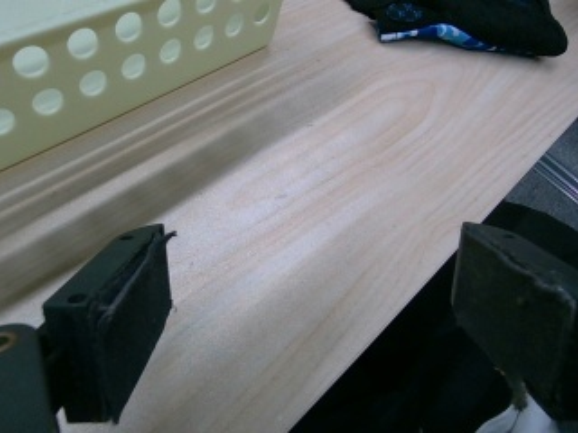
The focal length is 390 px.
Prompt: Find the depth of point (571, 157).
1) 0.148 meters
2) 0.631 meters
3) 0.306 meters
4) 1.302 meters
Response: 4) 1.302 meters

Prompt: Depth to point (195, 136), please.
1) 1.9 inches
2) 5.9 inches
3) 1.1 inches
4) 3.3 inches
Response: 2) 5.9 inches

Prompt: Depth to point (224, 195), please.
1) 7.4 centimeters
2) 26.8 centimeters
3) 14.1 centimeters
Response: 3) 14.1 centimeters

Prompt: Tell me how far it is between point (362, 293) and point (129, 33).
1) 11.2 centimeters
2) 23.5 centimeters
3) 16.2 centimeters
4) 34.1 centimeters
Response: 1) 11.2 centimeters

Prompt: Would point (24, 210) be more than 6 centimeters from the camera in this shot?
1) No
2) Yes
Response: 2) Yes

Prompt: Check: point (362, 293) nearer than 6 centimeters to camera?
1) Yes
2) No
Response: 2) No

